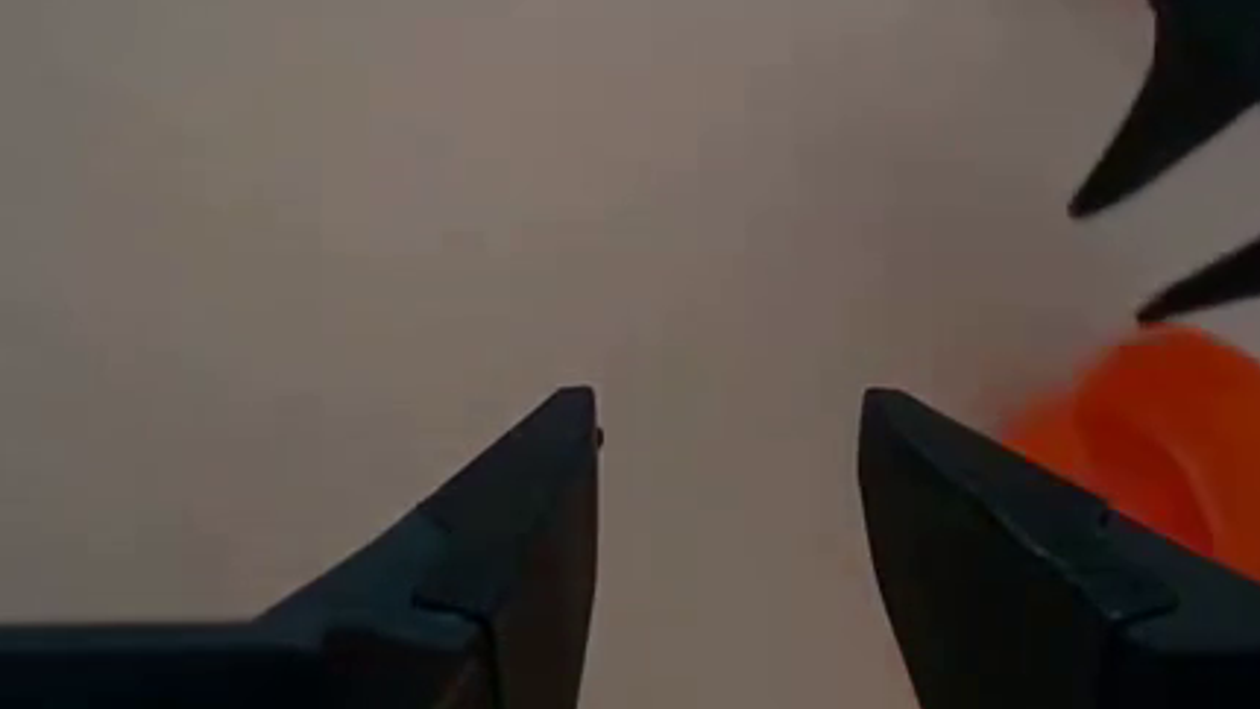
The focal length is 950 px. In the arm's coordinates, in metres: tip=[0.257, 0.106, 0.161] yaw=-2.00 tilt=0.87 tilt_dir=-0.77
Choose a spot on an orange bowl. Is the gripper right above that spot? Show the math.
Orange bowl: pixel (1194, 470)
Going straight down, the gripper lands at: (463, 609)
Offset right in the image ≈ 0.223 m
Offset up in the image ≈ 0.045 m
Image right, in the arm's axes = (cos(yaw), sin(yaw)) = (cos(-2.00), sin(-2.00)) = (-0.416, -0.909)
Image up, in the arm's axes = (-sin(yaw), cos(yaw)) = (0.909, -0.416)
Move = offset right × image right + offset up × image up = 0.223 × (-0.416, -0.909) + 0.045 × (0.909, -0.416) = (-0.052, -0.221) m
Goal = tip + move = (0.257, 0.106) + (-0.052, -0.221) = (0.205, -0.115) m
Length of the move = √((-0.052)² + (-0.221)²) = 0.227 m
Lined up (within 0.02 m)? 0.227 ≥ 0.02, so no
